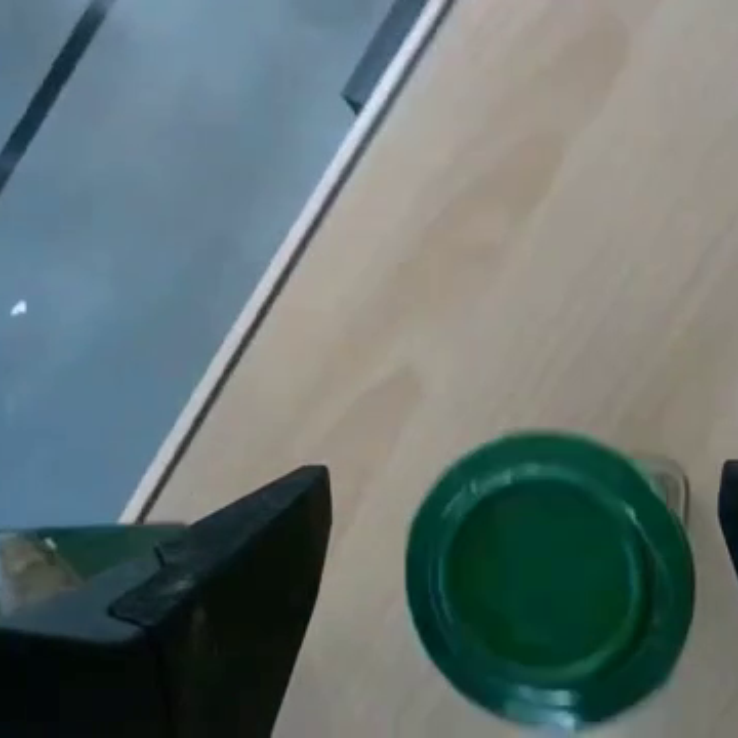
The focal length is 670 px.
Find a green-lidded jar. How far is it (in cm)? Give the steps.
Pixel: (550, 575)
Endpoints: (403, 565), (693, 594)
Size in pixels = sqrt((693 - 403)^2 + (594 - 565)^2) = 291 px
Real size: about 4.4 cm
Depth = focal length * real size / size in pixels = 670 * 4.4 / 291 = 10.1 cm
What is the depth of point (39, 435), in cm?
136.8
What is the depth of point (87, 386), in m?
1.353
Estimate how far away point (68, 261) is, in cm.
144.0
